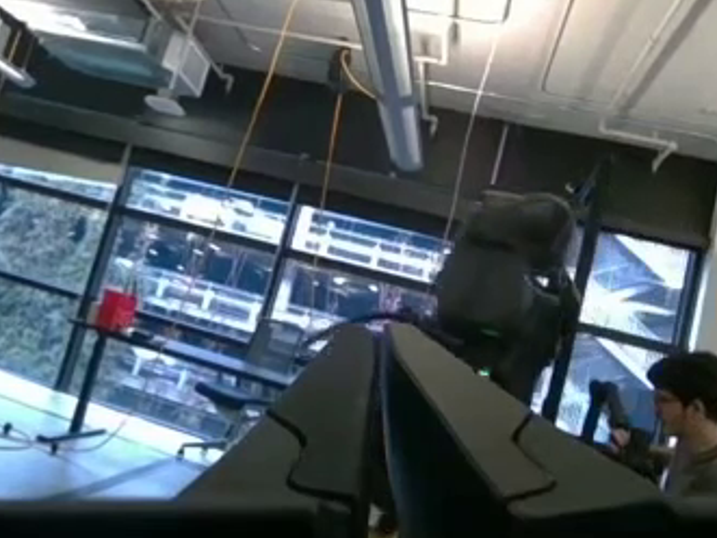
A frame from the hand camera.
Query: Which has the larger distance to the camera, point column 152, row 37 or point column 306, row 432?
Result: Point column 152, row 37.
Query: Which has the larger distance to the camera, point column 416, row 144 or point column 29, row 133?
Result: Point column 29, row 133.
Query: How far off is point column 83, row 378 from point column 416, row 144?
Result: Roughly 2.76 m.
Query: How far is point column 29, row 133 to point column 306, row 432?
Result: Roughly 5.75 m.
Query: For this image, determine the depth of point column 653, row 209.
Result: Roughly 4.53 m.
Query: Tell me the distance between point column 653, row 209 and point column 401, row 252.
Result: Roughly 1.61 m.
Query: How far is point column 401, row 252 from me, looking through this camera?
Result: Roughly 4.71 m.
